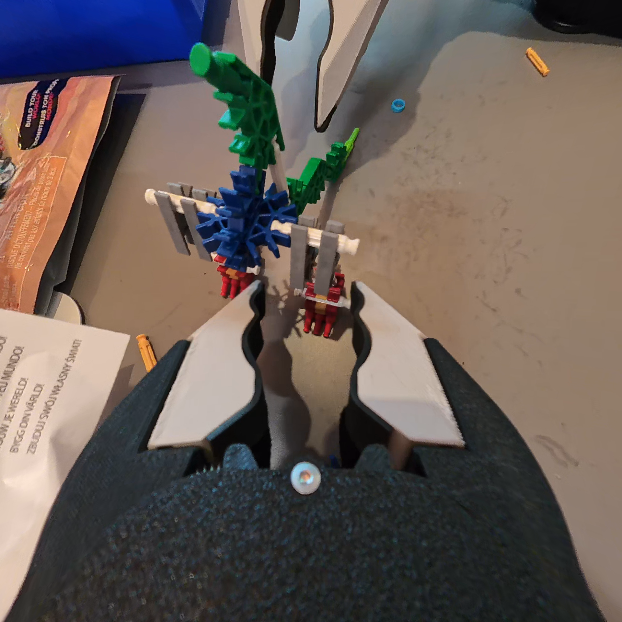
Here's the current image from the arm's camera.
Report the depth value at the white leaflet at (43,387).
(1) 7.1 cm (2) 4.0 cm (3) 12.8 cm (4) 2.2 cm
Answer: 1
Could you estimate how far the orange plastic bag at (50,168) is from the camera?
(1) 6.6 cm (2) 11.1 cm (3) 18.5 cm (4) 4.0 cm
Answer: 3
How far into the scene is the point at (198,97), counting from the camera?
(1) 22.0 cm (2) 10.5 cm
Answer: 1
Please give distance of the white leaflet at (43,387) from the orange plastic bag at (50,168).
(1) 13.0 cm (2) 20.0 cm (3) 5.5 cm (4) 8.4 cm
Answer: 2
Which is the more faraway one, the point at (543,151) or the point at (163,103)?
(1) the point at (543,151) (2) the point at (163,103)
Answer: 2
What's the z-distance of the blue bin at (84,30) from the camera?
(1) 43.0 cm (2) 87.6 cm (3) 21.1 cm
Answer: 3
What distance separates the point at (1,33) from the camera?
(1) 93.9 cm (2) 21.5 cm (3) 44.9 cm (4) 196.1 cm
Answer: 2
